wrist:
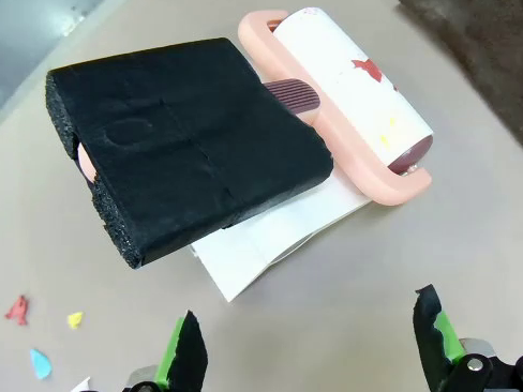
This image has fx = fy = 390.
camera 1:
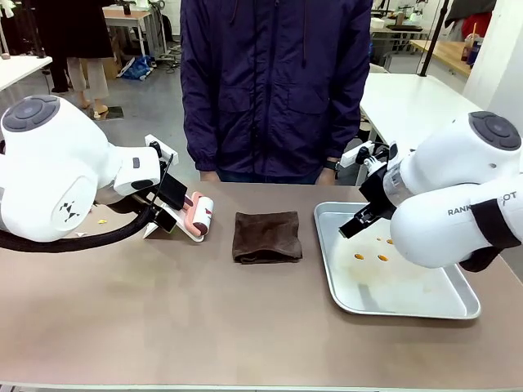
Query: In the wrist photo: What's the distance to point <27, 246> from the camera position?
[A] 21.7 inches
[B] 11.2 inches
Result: B
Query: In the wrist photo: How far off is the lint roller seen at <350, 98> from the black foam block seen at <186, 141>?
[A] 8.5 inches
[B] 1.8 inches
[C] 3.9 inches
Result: C
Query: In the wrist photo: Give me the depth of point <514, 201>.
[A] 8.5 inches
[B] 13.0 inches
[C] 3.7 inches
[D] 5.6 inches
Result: A
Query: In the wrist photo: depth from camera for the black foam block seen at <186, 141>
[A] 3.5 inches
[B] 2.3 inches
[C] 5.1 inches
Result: C
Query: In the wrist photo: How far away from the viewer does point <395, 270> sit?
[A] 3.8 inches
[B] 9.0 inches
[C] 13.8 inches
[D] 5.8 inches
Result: B
